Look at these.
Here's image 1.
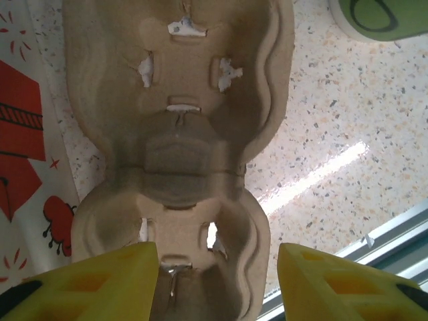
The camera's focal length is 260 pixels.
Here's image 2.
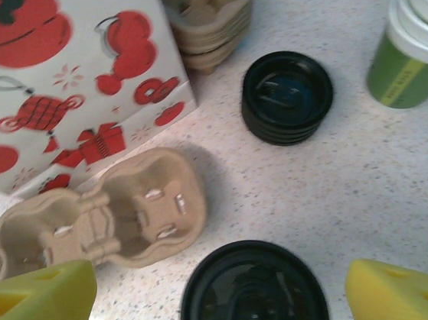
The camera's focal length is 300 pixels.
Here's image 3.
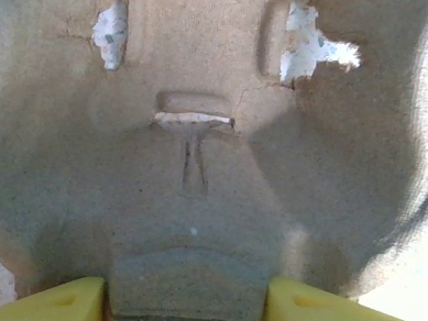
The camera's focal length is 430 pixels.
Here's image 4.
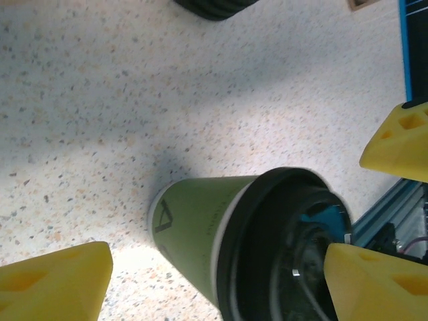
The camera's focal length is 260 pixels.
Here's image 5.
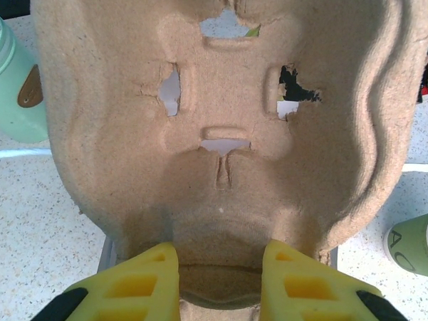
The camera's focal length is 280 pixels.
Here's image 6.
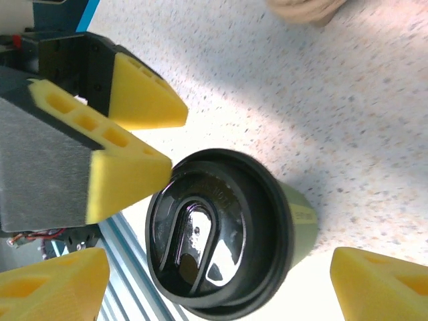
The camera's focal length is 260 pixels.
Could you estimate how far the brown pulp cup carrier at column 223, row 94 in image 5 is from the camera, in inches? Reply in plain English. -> The brown pulp cup carrier at column 223, row 94 in image 5 appears at a camera distance of 4.4 inches.
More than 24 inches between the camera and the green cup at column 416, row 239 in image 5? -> No
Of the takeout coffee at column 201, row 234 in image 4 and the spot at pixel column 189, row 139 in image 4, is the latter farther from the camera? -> Yes
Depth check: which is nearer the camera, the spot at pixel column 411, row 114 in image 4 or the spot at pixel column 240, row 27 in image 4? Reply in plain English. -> Depth-wise, of the spot at pixel column 411, row 114 in image 4 and the spot at pixel column 240, row 27 in image 4, the nearer is the spot at pixel column 411, row 114 in image 4.
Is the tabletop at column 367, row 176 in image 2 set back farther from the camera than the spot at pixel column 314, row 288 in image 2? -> Yes
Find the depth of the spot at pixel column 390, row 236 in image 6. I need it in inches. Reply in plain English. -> The spot at pixel column 390, row 236 in image 6 is at a depth of 7.1 inches.
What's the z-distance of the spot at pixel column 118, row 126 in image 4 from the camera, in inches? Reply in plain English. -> From where the picture was taken, the spot at pixel column 118, row 126 in image 4 is about 7.1 inches away.
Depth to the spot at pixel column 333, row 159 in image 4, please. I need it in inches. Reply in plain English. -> By my estimate, the spot at pixel column 333, row 159 in image 4 is 14.1 inches from the camera.
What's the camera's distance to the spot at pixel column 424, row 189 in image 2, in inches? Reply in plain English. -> By my estimate, the spot at pixel column 424, row 189 in image 2 is 11.6 inches from the camera.
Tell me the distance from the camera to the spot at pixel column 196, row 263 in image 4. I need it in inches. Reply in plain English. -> Relative to the camera, the spot at pixel column 196, row 263 in image 4 sits at a depth of 4.9 inches.
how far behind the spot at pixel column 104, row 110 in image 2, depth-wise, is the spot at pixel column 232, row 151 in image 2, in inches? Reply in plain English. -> Behind the spot at pixel column 104, row 110 in image 2, at a greater camera distance, sits the spot at pixel column 232, row 151 in image 2, by 2.4 inches.
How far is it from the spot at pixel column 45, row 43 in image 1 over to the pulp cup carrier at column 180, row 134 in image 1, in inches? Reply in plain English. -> The estimated distance from the pulp cup carrier at column 180, row 134 in image 1 to the spot at pixel column 45, row 43 in image 1 is 4.1 inches.
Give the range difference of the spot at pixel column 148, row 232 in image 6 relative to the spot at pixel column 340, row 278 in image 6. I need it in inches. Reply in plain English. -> The extra depth of the spot at pixel column 148, row 232 in image 6 over the spot at pixel column 340, row 278 in image 6 is 2.5 inches.
